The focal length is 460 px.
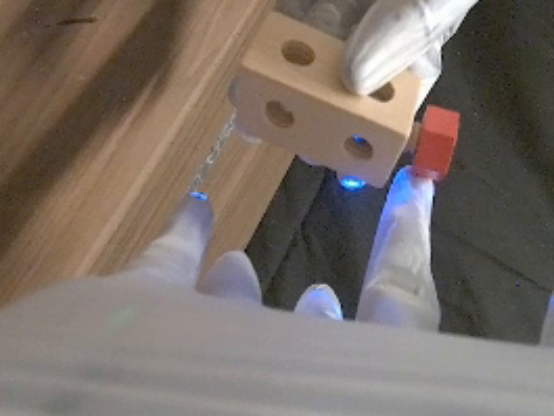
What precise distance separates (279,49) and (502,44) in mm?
771

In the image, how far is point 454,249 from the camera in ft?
2.137

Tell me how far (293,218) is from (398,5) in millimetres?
506

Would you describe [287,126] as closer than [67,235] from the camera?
Yes

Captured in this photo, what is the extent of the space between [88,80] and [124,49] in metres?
0.026

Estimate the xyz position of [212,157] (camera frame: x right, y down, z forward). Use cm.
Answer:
(-5.2, -3.8, 41.0)

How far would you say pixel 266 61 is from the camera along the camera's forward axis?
0.144 m

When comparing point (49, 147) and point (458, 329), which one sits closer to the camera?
point (49, 147)

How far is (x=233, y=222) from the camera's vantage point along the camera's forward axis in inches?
21.32

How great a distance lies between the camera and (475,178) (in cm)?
68.9

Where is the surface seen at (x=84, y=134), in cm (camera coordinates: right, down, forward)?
(-9.2, -3.3, 25.0)

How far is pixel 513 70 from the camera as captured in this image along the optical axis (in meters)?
0.756

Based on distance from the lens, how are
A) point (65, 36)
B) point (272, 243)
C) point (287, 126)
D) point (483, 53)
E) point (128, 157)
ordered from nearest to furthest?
1. point (287, 126)
2. point (65, 36)
3. point (128, 157)
4. point (272, 243)
5. point (483, 53)

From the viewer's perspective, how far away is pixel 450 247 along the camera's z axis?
0.652 meters

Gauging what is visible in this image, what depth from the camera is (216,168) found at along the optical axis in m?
0.428

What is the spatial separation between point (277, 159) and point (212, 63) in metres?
0.271

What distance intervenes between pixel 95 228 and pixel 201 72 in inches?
4.66

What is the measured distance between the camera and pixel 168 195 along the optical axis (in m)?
0.365

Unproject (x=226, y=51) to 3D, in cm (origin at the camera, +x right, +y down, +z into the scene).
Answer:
(-3.3, -10.5, 35.5)

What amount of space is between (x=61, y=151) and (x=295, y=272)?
0.433 m

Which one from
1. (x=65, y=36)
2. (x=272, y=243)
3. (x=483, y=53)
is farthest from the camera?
(x=483, y=53)

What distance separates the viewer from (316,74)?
144mm

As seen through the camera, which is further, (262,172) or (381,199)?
(381,199)
